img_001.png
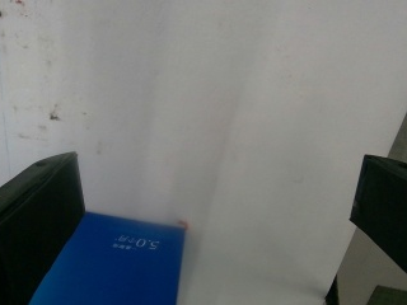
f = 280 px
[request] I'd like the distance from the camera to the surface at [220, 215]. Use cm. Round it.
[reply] It's 23 centimeters away.
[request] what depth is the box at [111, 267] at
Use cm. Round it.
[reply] 18 centimeters, roughly.
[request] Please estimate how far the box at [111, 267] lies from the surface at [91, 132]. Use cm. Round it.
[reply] Around 10 centimeters, point to point.
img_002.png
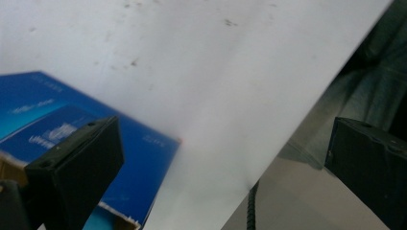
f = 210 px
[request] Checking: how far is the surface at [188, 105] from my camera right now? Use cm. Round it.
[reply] The camera is 31 centimeters from the surface at [188, 105].
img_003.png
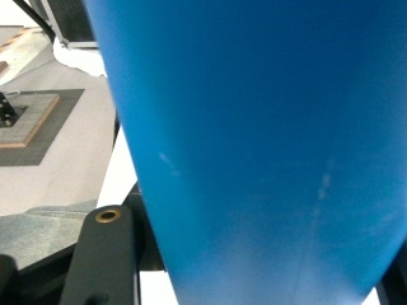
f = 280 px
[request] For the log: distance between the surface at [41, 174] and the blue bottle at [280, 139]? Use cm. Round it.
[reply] It's about 136 centimeters.
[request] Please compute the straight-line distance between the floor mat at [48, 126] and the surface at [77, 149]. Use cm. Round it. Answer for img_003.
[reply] About 27 centimeters, straight-line.
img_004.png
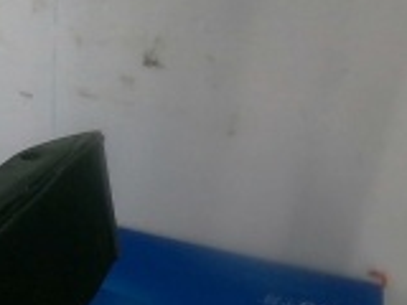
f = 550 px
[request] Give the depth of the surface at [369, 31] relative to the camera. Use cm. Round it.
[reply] Estimated at 20 centimeters.
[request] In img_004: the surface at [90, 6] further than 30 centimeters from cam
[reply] no
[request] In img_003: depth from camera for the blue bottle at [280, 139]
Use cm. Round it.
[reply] 4 centimeters or so.
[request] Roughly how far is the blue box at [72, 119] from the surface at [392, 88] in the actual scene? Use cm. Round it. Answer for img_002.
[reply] I'd say 53 centimeters.
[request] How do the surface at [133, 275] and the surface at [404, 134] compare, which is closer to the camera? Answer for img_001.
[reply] The surface at [133, 275], by the look of it.
